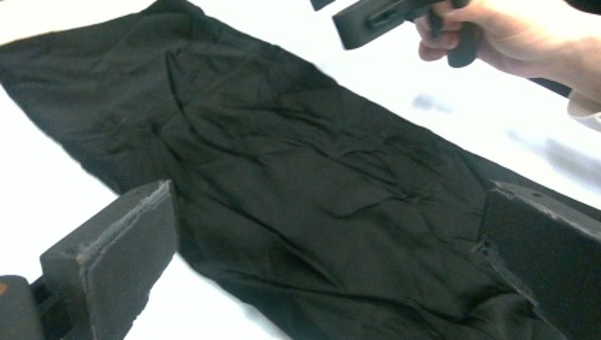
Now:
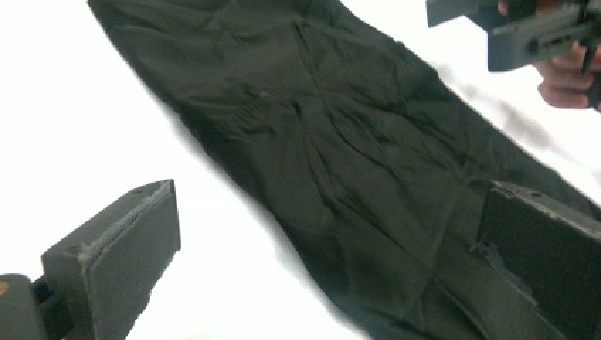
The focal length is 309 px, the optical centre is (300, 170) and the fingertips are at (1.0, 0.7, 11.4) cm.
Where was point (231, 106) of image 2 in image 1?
[99, 134]
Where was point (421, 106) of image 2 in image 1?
[297, 97]
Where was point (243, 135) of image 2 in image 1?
[107, 155]
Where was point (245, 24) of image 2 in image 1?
[131, 60]
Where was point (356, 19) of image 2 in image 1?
[238, 33]
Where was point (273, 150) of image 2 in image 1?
[132, 162]
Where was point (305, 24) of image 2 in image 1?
[180, 50]
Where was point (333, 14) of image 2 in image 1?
[216, 34]
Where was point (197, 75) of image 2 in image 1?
[78, 114]
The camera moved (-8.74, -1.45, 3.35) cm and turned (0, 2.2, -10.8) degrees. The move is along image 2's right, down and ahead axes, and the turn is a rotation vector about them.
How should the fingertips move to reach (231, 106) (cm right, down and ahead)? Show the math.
In image 1: (99, 134)
Lens distortion: small
Corrected for the turn = (99, 134) rotated by (0, -2.2, 10.8) degrees = (92, 94)
Disparity in x = 92 - 231 = -139 px
Pixels from centre = 92 - 300 = -208 px
Depth = (focal length * move right - pixels from centre * move ahead) / disparity = (309 * (-8.74) - (-208) * 3.35) / (-139) = (-2700.66 - (-696.8)) / (-139) = -2003.86 / (-139) = 14.4 cm
Right of the camera = (x - centre x) * depth / focal length = (231 - 300) * 14.4 / 309 = -3.2 cm
Down from the camera = (y - centre y) * depth / focal length = (106 - 170) * 14.4 / 309 = -3.0 cm
From the fingertips = (right, down, depth) - fingertips = (-3.2, -3.0, 14.4) - (1.0, 0.7, 11.4) = (-4.2, -3.7, 3.0) cm
Between the fingers? no
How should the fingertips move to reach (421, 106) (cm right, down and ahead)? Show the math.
In image 1: (297, 97)
Lens distortion: small
Corrected for the turn = (297, 97) rotated by (0, -2.2, 10.8) degrees = (299, 97)
Disparity in x = 299 - 421 = -122 px
Pixels from centre = 299 - 300 = -1 px
Depth = (focal length * move right - pixels from centre * move ahead) / disparity = (309 * (-8.74) - (-1) * 3.35) / (-122) = (-2700.66 - (-3.35)) / (-122) = -2697.31 / (-122) = 22.1 cm
Right of the camera = (x - centre x) * depth / focal length = (421 - 300) * 22.1 / 309 = 8.7 cm
Down from the camera = (y - centre y) * depth / focal length = (106 - 170) * 22.1 / 309 = -4.6 cm
From the fingertips = (right, down, depth) - fingertips = (8.7, -4.6, 22.1) - (1.0, 0.7, 11.4) = (7.7, -5.3, 10.7) cm
Between the fingers? no
